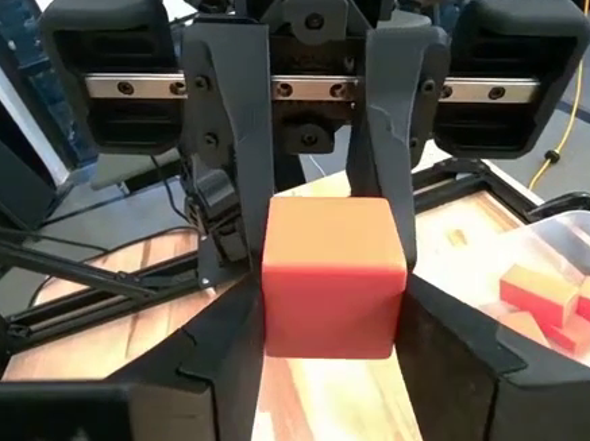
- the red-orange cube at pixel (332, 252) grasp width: 1.2 inches
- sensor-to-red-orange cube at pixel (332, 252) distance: 3.7 inches
